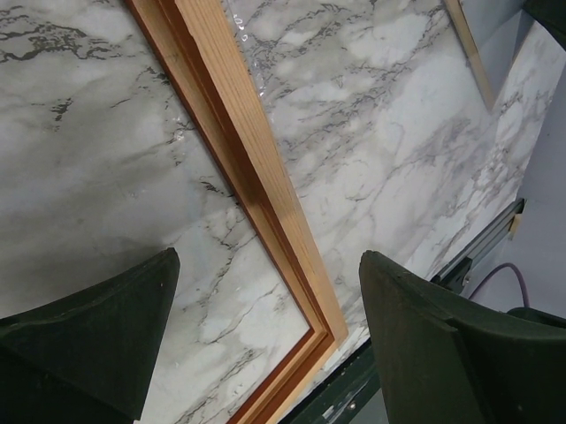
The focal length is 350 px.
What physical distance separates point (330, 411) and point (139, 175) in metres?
0.359

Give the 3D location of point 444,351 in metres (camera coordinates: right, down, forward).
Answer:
(0.034, 0.029, 0.074)

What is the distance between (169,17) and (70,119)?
4.6 cm

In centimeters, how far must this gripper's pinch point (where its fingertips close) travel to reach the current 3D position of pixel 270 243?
4.4

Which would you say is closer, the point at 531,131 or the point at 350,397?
the point at 350,397

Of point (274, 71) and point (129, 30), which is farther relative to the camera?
point (274, 71)

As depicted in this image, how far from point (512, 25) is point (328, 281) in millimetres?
288

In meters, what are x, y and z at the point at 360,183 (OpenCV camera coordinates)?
(0.052, -0.023, 0.238)

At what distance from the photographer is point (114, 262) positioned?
0.138 metres

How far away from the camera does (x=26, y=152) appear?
104 mm

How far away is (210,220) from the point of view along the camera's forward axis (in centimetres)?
16.2

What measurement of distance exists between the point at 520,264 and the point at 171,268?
2.460 feet

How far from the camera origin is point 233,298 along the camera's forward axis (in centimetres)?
19.5

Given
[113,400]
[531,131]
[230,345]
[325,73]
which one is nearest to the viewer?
[113,400]

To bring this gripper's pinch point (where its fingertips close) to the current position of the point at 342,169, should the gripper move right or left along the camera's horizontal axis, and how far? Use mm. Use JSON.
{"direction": "right", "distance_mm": 42}

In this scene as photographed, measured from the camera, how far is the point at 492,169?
0.440 meters

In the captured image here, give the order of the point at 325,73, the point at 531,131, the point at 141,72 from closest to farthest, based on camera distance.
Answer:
the point at 141,72 < the point at 325,73 < the point at 531,131

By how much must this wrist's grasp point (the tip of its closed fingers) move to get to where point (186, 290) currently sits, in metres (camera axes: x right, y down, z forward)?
(-0.042, 0.017, 0.020)

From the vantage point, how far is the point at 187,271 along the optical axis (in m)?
0.165

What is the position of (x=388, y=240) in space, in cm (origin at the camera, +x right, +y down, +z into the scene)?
(9.2, 2.2, 30.8)

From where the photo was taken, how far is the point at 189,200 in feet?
0.494

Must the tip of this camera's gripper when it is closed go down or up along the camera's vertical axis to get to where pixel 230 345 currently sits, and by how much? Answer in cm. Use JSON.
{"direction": "down", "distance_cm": 6.1}

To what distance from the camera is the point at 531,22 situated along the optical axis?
0.332 m

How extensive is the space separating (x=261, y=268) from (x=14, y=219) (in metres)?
0.122

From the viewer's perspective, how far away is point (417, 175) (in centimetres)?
29.7

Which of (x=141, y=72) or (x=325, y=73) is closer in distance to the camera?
(x=141, y=72)

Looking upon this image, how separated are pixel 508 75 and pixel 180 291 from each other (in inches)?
15.02
